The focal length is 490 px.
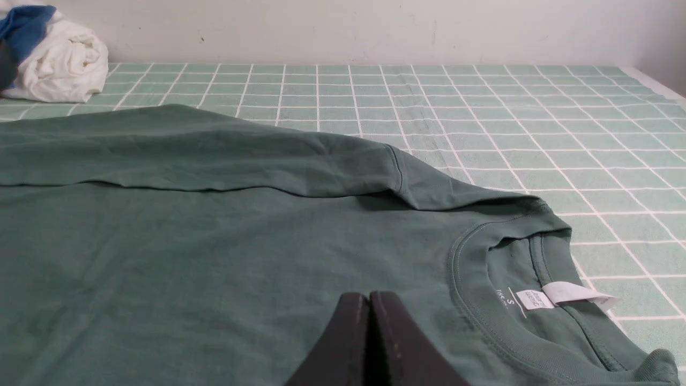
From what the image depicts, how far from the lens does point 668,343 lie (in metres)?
0.31

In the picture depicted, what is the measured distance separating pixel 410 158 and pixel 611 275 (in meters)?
0.19

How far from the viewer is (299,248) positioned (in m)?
0.37

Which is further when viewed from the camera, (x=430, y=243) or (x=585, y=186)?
(x=585, y=186)

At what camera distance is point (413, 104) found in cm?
62.2

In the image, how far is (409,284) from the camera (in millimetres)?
342

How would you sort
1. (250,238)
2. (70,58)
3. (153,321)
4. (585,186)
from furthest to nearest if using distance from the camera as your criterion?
(70,58)
(585,186)
(250,238)
(153,321)

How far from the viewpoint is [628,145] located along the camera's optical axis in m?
0.54

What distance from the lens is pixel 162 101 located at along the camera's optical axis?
0.60 meters

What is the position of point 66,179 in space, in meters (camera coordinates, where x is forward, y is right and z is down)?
(0.435, -0.255, -0.020)

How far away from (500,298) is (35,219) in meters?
0.36

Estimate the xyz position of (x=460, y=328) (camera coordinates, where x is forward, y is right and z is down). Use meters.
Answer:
(0.309, 0.068, 0.081)

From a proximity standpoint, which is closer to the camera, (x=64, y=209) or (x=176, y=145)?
(x=64, y=209)

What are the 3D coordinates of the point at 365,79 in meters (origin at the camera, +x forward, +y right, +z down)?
(0.695, 0.017, -0.176)

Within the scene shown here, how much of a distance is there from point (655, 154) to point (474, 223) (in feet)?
0.85

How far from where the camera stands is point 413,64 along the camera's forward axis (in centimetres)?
75.6

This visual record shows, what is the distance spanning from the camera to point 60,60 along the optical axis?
24.63 inches

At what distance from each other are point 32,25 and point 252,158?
40.6 centimetres

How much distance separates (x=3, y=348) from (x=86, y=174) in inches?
7.68

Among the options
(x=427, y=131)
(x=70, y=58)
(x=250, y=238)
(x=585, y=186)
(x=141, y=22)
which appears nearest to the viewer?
(x=250, y=238)

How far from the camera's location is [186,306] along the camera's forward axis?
318 millimetres

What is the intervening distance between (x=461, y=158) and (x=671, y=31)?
1.620 ft

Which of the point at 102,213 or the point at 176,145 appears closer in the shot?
the point at 102,213
